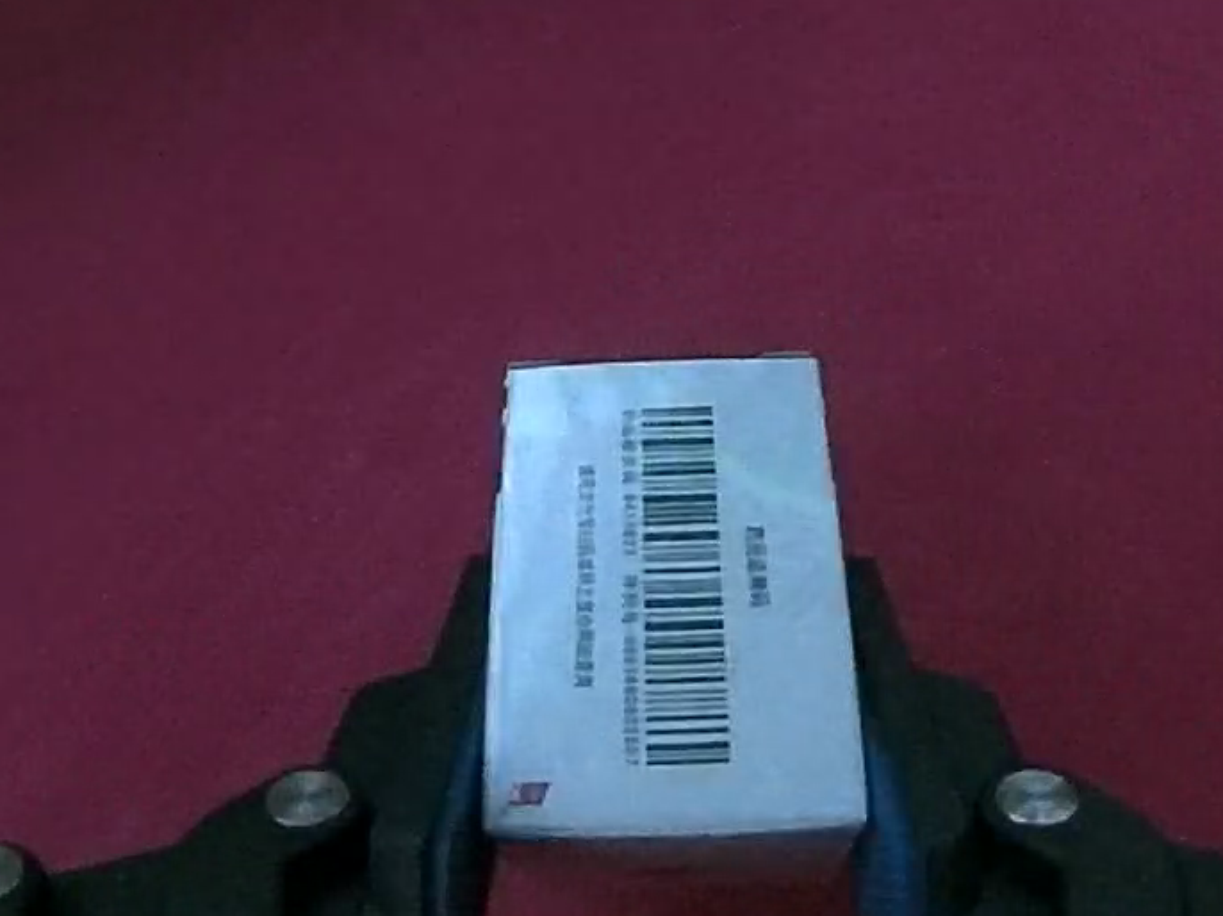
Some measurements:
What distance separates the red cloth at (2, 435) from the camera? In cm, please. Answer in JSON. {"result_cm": 16.8}
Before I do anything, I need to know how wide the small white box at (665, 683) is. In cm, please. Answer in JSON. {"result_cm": 3.2}
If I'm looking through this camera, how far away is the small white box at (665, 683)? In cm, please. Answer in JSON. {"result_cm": 9.0}
